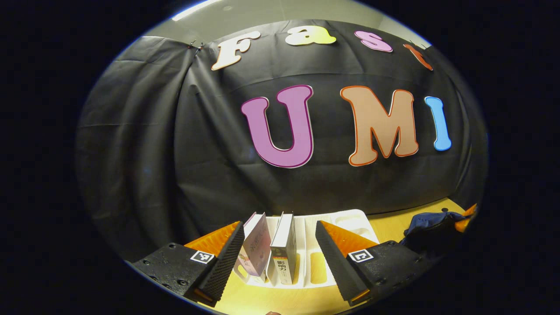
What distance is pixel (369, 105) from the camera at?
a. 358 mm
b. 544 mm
a. 358 mm
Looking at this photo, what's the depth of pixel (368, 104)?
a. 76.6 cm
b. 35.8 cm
b. 35.8 cm
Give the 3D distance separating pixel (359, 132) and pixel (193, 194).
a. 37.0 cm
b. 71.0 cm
b. 71.0 cm
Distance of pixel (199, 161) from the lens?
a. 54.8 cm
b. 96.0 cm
a. 54.8 cm
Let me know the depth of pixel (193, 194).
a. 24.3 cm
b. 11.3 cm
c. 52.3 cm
c. 52.3 cm
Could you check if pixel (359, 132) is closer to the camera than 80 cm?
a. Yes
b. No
a. Yes
